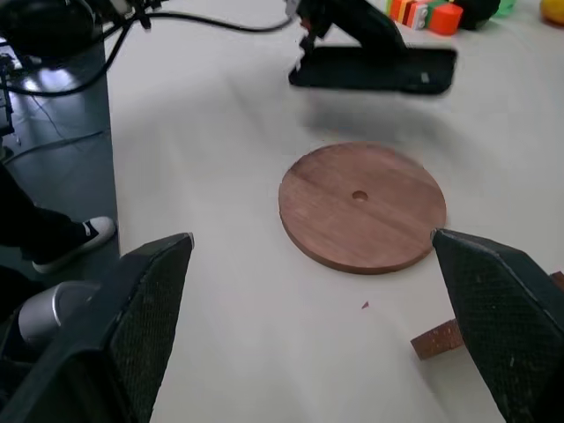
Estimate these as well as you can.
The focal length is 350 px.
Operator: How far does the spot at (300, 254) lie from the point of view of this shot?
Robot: Depth: 10.8 inches.
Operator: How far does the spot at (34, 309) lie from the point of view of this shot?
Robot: Depth: 13.8 inches.
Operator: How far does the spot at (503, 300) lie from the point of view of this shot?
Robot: Depth: 2.8 inches.
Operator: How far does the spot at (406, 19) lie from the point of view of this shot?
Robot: Depth: 20.0 inches.
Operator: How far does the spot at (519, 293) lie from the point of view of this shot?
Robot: Depth: 2.6 inches.
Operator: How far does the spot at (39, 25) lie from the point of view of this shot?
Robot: Depth: 10.2 inches.
